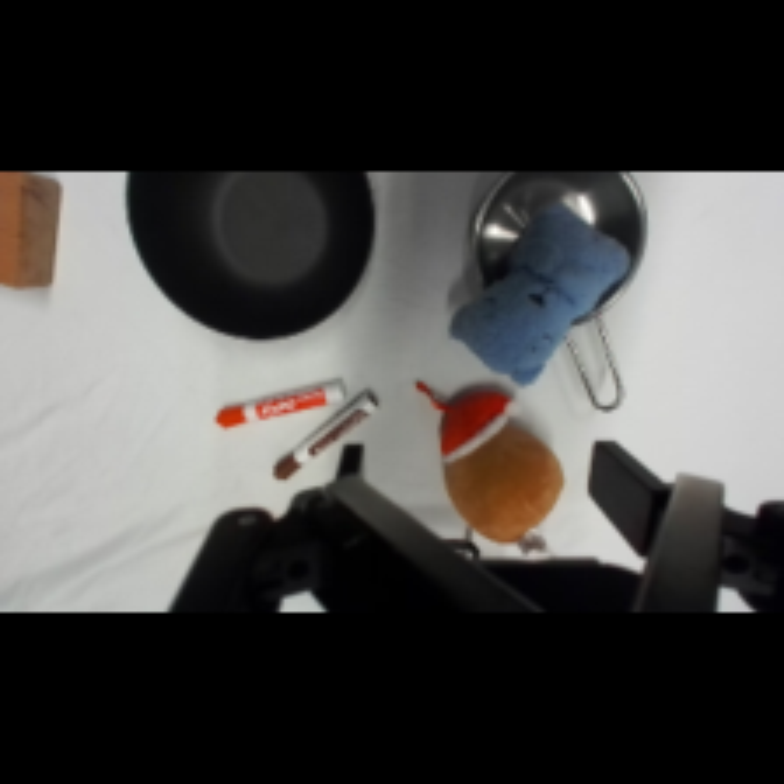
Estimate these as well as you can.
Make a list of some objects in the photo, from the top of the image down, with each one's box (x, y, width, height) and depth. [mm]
1. metal pan: [472, 172, 176, 241], 335 mm
2. brown wooden block: [0, 172, 63, 115], 325 mm
3. metal pan: [130, 172, 244, 168], 364 mm
4. blue plush toy: [452, 206, 178, 179], 288 mm
5. orange marker: [217, 382, 129, 48], 392 mm
6. orange plush toy: [416, 385, 148, 157], 353 mm
7. brown marker: [276, 392, 102, 88], 395 mm

